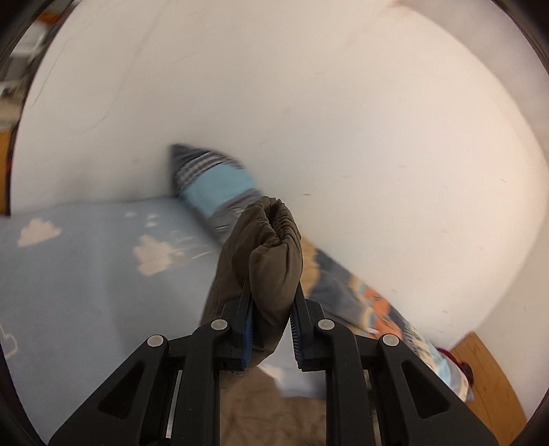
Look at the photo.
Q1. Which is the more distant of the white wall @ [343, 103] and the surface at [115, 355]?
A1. the white wall @ [343, 103]

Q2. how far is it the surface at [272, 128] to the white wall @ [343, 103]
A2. about 0.405 m

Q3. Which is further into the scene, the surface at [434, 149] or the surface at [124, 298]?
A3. the surface at [434, 149]

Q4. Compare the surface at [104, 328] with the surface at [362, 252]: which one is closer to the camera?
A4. the surface at [104, 328]

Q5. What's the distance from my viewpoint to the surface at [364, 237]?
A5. about 1.003 m

